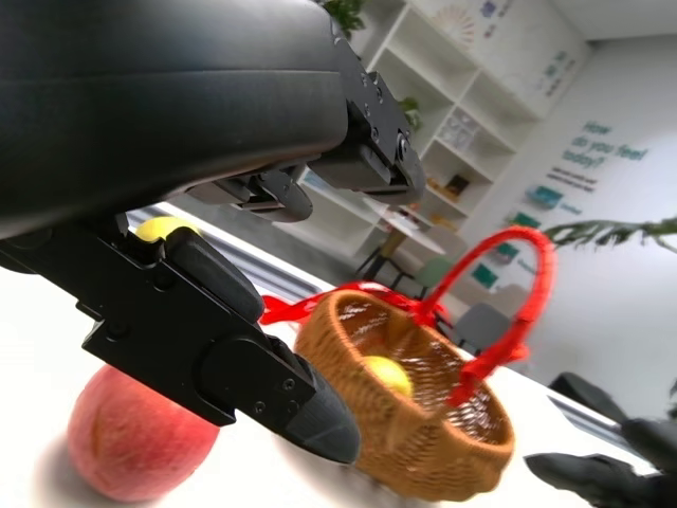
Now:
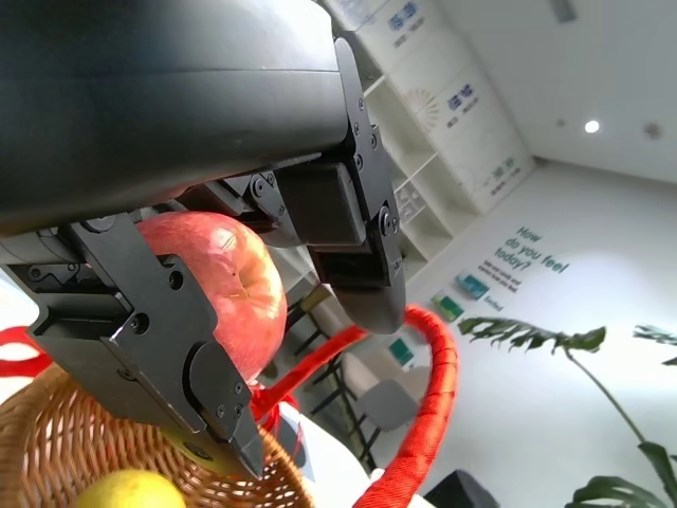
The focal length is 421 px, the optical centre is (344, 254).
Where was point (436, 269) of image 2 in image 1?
[503, 188]
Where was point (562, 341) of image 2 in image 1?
[650, 230]
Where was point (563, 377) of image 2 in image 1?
[659, 265]
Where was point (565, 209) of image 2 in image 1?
[633, 90]
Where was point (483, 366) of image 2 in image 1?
[572, 272]
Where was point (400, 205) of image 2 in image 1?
[452, 133]
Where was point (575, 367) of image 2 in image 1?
[668, 253]
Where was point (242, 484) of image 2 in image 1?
[421, 365]
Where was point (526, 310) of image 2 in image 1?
[607, 208]
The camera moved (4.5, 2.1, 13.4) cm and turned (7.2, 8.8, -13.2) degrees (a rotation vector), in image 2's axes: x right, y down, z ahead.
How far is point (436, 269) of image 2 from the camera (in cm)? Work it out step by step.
Match in image 1: (503, 188)
Lens distortion: small
With the camera's turn undone = (503, 188) rotated by (-7.2, -8.8, 13.2) degrees = (437, 272)
Disparity in y = 272 − 269 = 3 px, too small to triangulate
Estimated depth ≈ 383.4 cm
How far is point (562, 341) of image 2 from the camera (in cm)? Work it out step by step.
Match in image 1: (650, 230)
Lens distortion: small
With the camera's turn undone = (650, 230) rotated by (-7.2, -8.8, 13.2) degrees = (555, 340)
Disparity in x = 555 − 562 = -7 px, too small to triangulate
Estimated depth ≈ 171.1 cm
